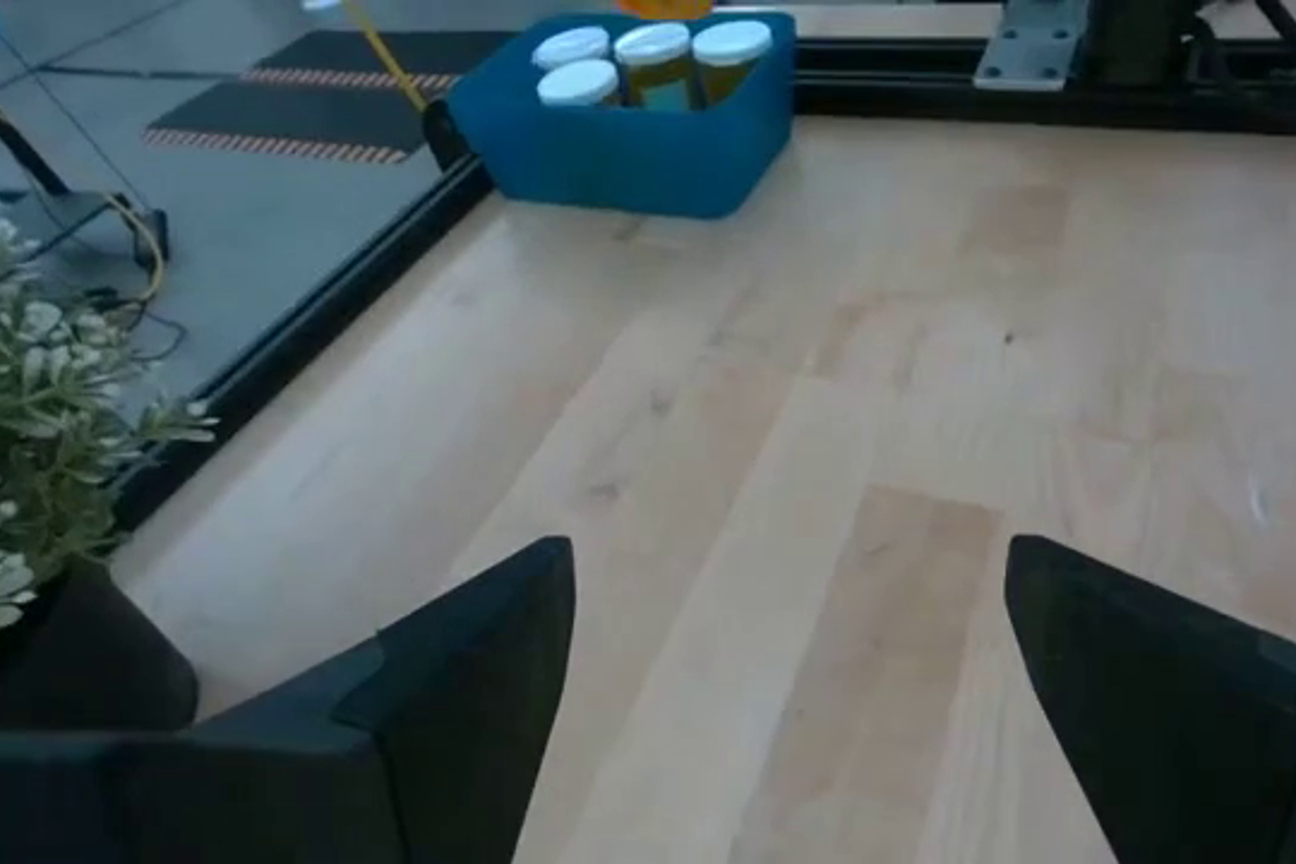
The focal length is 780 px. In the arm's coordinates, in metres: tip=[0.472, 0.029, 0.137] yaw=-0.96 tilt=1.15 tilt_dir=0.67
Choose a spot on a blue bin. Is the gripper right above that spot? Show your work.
Blue bin: pixel (630, 121)
Going straight down, the gripper lands: below the image
Offset right in the image ≈ -0.067 m
Offset up in the image ≈ 0.338 m
Image right, in the arm's axes = (cos(yaw), sin(yaw)) = (cos(-0.96), sin(-0.96)) = (0.574, -0.819)
Image up, in the arm's axes = (-sin(yaw), cos(yaw)) = (0.819, 0.574)
Move = offset right · image right + offset up · image up = -0.067 · (0.574, -0.819) + 0.338 · (0.819, 0.574) = (0.238, 0.249) m
Goal = tip + move = (0.472, 0.029) + (0.238, 0.249) = (0.710, 0.278) m
Length of the move = √(0.238² + 0.249²) = 0.344 m
Lined up (within 0.02 m)? 0.344 ≥ 0.02, so no
